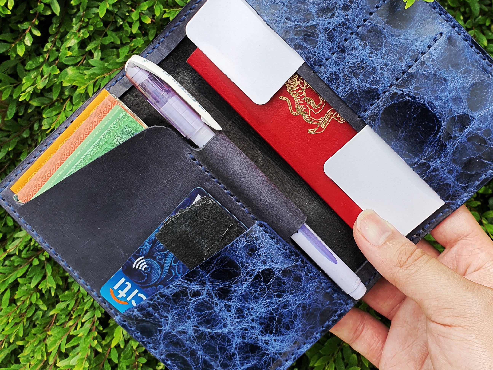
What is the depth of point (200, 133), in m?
0.26
